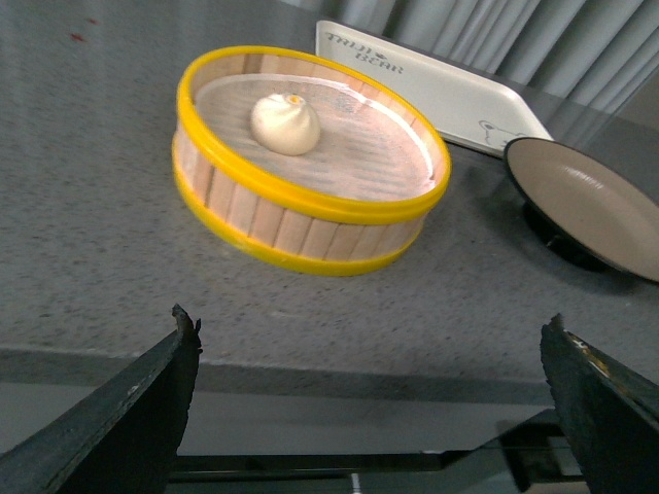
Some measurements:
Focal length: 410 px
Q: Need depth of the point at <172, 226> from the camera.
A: 28.1 centimetres
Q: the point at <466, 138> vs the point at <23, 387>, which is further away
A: The point at <466, 138>
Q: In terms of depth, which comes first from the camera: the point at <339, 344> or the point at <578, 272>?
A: The point at <339, 344>
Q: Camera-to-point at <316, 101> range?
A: 41.0 centimetres
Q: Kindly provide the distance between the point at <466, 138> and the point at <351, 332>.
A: 34.9 centimetres
